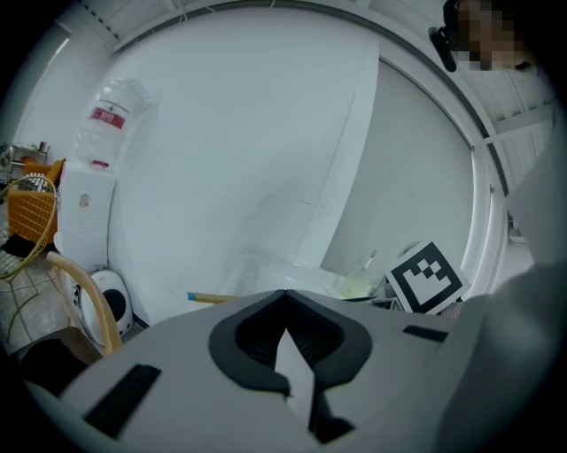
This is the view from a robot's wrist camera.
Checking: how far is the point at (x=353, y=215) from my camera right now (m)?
Around 0.591 meters.
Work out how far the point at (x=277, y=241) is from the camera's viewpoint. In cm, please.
Around 43.1 centimeters.
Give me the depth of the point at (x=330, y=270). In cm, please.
Around 60.1 centimeters.
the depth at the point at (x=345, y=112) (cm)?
Around 39.4 centimeters.
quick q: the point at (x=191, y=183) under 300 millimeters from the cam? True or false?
False.
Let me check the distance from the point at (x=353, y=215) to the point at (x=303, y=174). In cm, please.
Around 33.8 centimeters.
